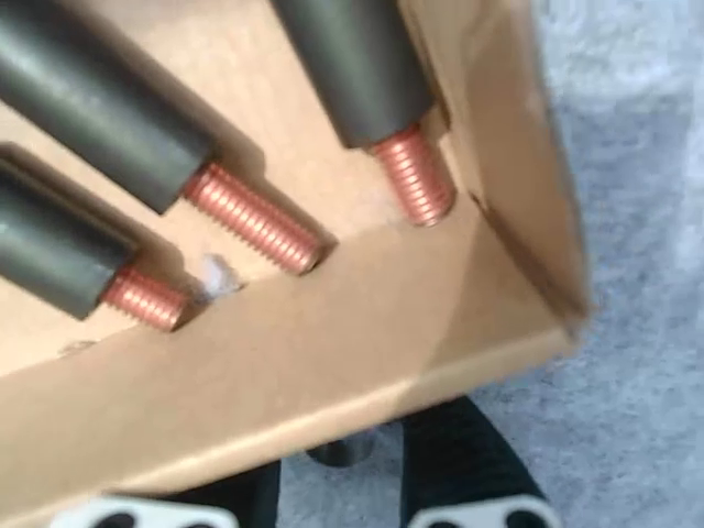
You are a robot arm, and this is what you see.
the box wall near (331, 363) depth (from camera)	0.072 m
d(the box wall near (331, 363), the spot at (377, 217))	0.038 m
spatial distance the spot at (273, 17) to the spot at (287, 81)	0.010 m
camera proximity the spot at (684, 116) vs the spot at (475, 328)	The spot at (475, 328)
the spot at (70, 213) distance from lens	0.089 m
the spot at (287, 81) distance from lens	0.086 m
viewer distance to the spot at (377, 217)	0.101 m
